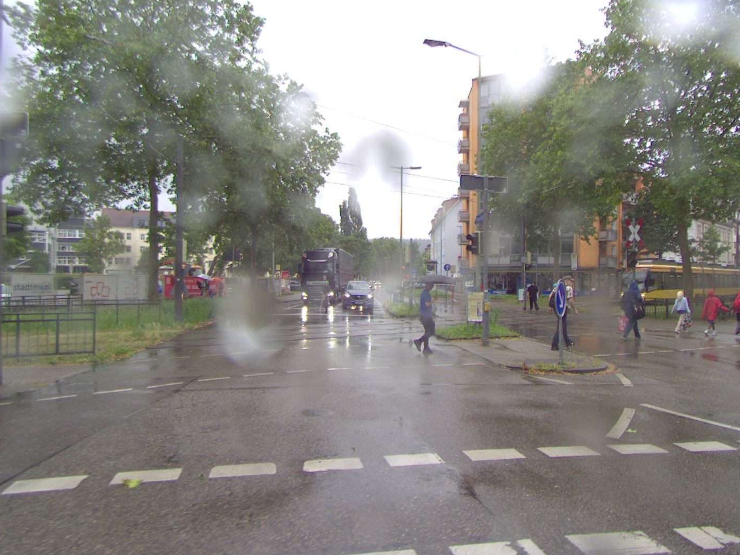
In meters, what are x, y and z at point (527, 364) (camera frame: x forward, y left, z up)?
(9.38, -2.85, -1.50)

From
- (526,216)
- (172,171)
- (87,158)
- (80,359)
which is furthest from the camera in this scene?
(526,216)

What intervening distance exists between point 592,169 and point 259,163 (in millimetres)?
15440

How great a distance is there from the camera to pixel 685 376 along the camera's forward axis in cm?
806

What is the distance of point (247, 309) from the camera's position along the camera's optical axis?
31.5 meters

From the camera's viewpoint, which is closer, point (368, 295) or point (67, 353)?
point (67, 353)

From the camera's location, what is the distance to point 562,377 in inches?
318

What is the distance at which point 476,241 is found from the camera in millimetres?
15858

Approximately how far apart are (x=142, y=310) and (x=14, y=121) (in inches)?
523

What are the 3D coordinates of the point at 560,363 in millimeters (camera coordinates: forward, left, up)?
(9276, -3398, -1476)

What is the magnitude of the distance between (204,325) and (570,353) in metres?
15.2

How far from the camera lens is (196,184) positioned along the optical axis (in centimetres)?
2627

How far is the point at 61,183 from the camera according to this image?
83.1 feet

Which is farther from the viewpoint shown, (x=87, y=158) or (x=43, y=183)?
(x=43, y=183)

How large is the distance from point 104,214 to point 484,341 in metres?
53.8

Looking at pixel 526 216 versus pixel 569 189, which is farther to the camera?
pixel 526 216

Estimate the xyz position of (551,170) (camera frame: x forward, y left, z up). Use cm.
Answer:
(2433, -850, 480)

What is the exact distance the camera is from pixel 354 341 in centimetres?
3018

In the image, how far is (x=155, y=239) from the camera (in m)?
24.6

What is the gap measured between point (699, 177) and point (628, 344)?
30.2ft

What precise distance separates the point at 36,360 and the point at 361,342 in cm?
2085

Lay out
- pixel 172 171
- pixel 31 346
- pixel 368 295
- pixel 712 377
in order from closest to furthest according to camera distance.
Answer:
pixel 712 377 < pixel 31 346 < pixel 172 171 < pixel 368 295

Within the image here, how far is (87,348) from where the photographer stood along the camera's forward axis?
11.2 m
